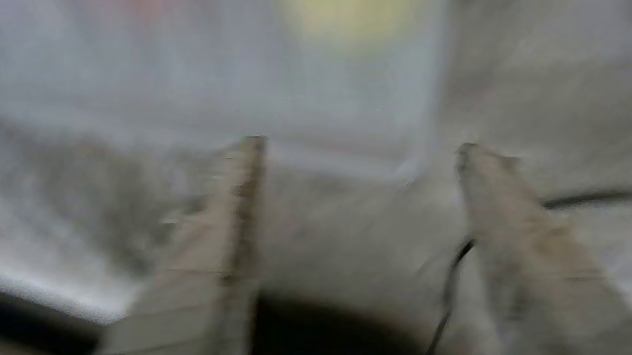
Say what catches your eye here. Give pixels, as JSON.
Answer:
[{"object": "clear box", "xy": [180, 54]}]

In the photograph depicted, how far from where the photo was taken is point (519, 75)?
0.23 meters

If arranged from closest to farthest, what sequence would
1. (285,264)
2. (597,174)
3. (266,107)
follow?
1. (597,174)
2. (266,107)
3. (285,264)

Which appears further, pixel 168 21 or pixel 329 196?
pixel 329 196

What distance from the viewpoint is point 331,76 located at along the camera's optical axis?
27.2 centimetres

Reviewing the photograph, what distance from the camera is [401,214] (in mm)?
347

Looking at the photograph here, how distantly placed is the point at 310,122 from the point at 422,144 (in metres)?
0.08

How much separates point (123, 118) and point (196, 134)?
72mm

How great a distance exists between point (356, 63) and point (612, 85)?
5.42 inches

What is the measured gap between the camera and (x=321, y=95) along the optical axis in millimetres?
286

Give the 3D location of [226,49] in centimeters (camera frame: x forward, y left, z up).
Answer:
(28.4, 5.9, 8.4)

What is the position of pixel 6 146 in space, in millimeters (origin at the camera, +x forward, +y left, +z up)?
(480, 345, 34)

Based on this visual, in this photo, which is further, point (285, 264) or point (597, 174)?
point (285, 264)

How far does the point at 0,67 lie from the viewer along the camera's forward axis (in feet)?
1.23

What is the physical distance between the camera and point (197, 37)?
0.28 m

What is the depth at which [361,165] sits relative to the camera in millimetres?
321

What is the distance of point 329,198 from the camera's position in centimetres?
36.3

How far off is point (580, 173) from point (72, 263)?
2.402 ft
